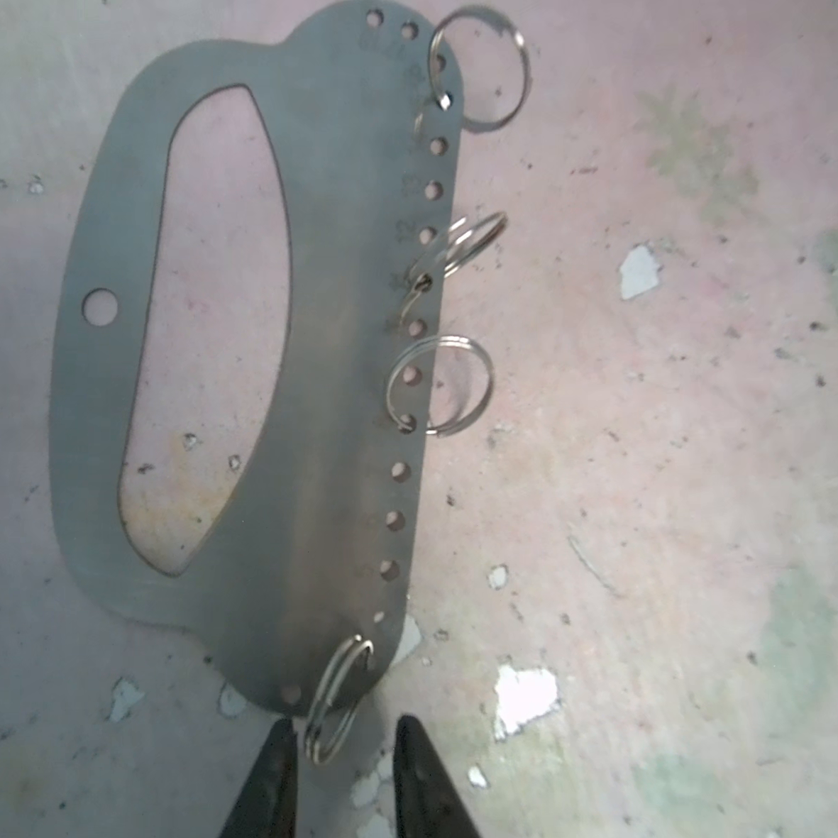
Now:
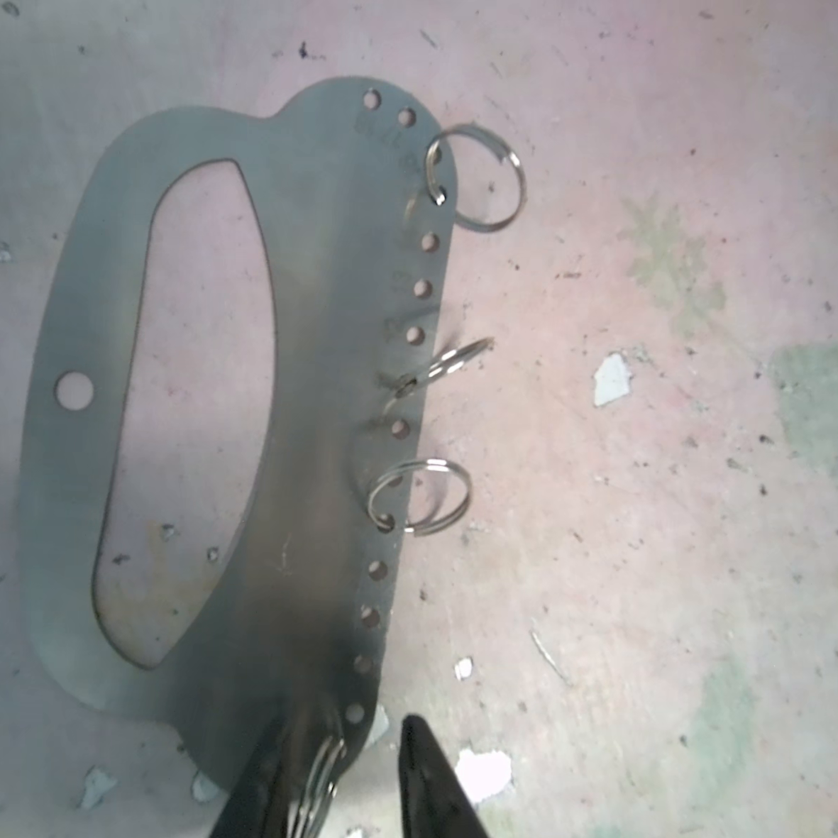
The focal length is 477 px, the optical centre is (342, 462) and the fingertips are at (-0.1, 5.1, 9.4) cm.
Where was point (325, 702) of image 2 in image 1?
[349, 616]
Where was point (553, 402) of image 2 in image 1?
[577, 298]
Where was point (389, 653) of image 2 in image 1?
[416, 561]
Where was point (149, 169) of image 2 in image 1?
[166, 100]
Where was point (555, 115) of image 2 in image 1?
[560, 17]
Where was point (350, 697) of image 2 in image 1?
[378, 607]
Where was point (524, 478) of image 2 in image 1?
[550, 376]
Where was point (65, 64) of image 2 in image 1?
[90, 15]
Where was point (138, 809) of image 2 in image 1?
[166, 722]
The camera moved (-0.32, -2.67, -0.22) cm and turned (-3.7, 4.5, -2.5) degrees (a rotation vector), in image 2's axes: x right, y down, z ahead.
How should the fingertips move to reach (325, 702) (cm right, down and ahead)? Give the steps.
In image 1: (349, 616)
Lens distortion: small
Corrected for the turn = (349, 616) rotated by (3.7, -4.5, 2.5) degrees = (306, 582)
Shift in y = 582 − 702 = -120 px
Pixels from centre = 582 − 462 = 120 px
Depth = (focal length × move down − pixels from centre × move ahead) / shift = (477 × (-2.67) − 120 × (-0.22)) / (-120) = (-1273.59 − (-26.4)) / (-120) = -1247.19 / (-120) = 10.4 cm
Right of the camera ≈ -0.4 cm
Down from the camera ≈ 4.8 cm
From the fingertips = (right, down, depth) − fingertips = (-0.4, 4.8, 10.4) − (-0.1, 5.1, 9.4) = (-0.3, -0.3, 1.0) cm
Between the fingers? maybe
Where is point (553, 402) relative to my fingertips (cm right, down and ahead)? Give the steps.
In image 1: (577, 298)
Lens distortion: small
Corrected for the turn = (577, 298) rotated by (3.7, -4.5, 2.5) degrees = (544, 279)
Shift in y = 279 − 402 = -123 px
Pixels from centre = 279 − 462 = -183 px
Depth = (focal length × move down − pixels from centre × move ahead) / shift = (477 × (-2.67) − (-183) × (-0.22)) / (-123) = (-1273.59 − 40.26) / (-123) = -1313.85 / (-123) = 10.7 cm
Right of the camera ≈ 4.8 cm
Down from the camera ≈ -1.2 cm
From the fingertips = (right, down, depth) − fingertips = (4.8, -1.2, 10.7) − (-0.1, 5.1, 9.4) = (4.9, -6.3, 1.3) cm
Between the fingers? no
